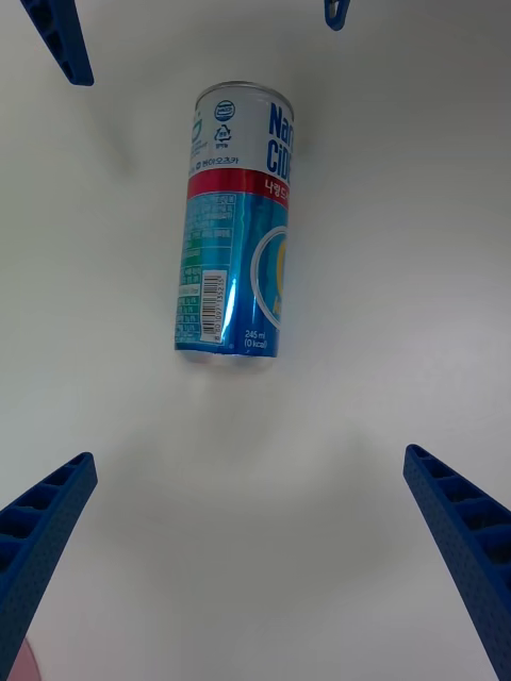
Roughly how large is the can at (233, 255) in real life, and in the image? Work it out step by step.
True size ≈ 12.6 cm
Endpoints: (225, 354), (248, 83)
Size in the image = sqrt((248 - 225)^2 + (354 - 83)^2) = 272 px
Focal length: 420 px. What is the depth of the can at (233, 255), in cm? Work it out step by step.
Distance = focal length * true size / size in the image = 420 * 12.6 / 272 = 19.5 cm
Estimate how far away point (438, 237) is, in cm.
21.6
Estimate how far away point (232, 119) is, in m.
0.19
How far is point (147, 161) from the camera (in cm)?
25.6
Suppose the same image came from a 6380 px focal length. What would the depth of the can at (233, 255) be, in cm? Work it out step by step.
Distance = focal length * true size / size in the image = 6380 * 12.6 / 272 = 295.5 cm
